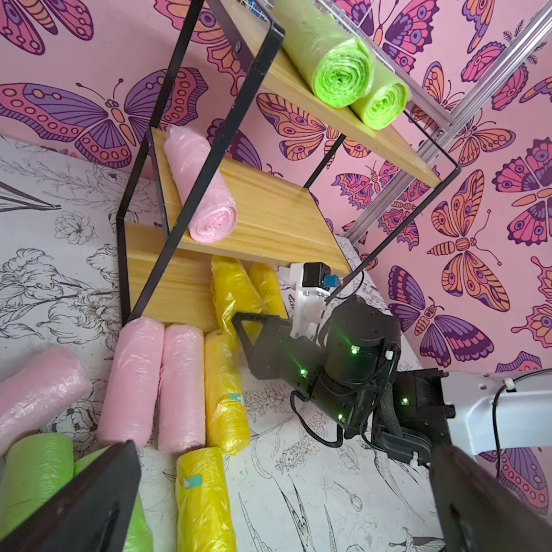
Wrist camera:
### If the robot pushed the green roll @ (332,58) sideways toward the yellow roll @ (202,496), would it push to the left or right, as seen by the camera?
left

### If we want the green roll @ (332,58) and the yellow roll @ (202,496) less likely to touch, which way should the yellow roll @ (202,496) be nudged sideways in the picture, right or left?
left

